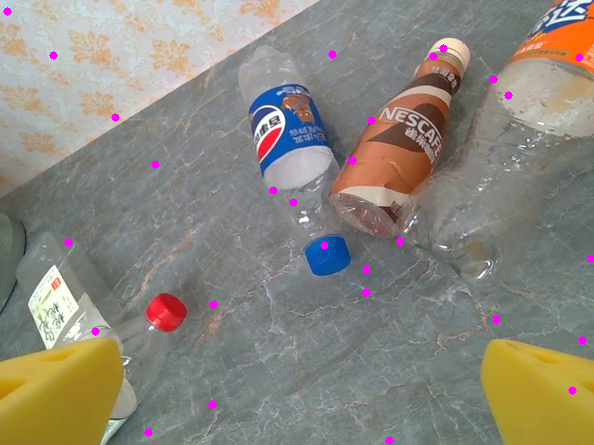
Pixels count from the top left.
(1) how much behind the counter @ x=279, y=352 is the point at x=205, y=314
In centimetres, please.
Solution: about 4.9 centimetres
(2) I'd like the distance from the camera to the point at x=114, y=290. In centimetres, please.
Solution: about 40.8 centimetres
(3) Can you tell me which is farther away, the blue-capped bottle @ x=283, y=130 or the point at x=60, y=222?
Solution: the point at x=60, y=222
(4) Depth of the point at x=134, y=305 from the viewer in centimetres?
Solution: about 38.5 centimetres
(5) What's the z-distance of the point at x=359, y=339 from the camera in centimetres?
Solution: about 26.1 centimetres
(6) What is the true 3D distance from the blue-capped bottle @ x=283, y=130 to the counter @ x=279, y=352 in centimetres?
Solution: about 17.9 centimetres
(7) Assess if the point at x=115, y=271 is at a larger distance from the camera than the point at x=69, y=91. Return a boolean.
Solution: false
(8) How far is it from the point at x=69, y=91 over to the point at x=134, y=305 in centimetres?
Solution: about 32.7 centimetres
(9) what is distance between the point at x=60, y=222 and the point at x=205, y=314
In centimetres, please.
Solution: about 33.0 centimetres
